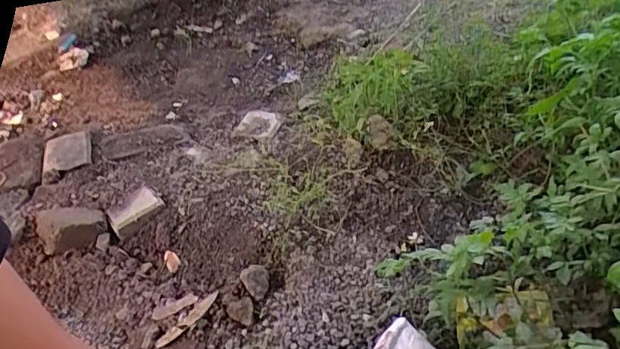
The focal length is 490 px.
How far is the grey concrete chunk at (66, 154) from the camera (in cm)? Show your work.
Opposite edges: (44, 151), (91, 151)
Physical span ≈ 10.9 cm
Span in the image = 91 - 44 = 47 px
Distance from the camera = focal length × physical span / span in the image = 490 × 10.9 / 47 = 113.6 cm
